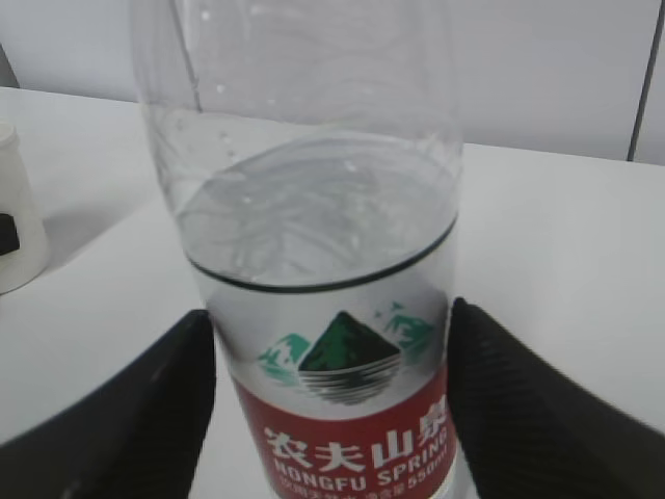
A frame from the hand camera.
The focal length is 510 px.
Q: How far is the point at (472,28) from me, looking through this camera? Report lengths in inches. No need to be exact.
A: Somewhere near 15 inches.
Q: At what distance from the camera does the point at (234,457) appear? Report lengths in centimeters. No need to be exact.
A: It's about 20 centimeters away.
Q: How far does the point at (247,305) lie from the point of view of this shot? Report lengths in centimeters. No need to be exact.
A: The camera is 10 centimeters from the point at (247,305).
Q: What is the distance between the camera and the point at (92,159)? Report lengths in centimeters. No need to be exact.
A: Depth: 47 centimeters.
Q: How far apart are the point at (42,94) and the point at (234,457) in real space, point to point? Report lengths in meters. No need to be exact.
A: approx 0.64 meters
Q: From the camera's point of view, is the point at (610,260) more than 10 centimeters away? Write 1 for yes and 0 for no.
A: 1
